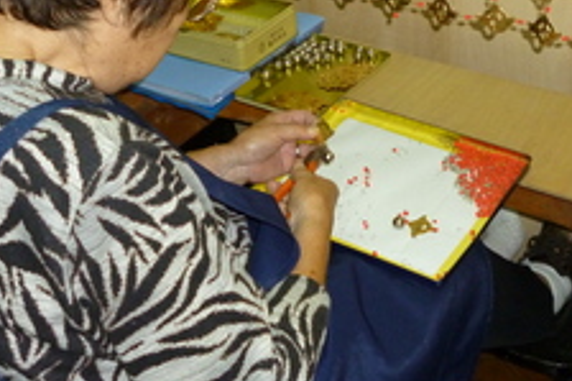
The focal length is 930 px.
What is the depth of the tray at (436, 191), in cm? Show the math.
Opposite edges: (323, 117), (521, 178)
Actual span ≈ 28.7 cm
Span in the image = √((521 - 323)² + (178 - 117)²) = 207 px
Distance = focal length × actual span / span in the image = 930 × 28.7 / 207 = 128.9 cm
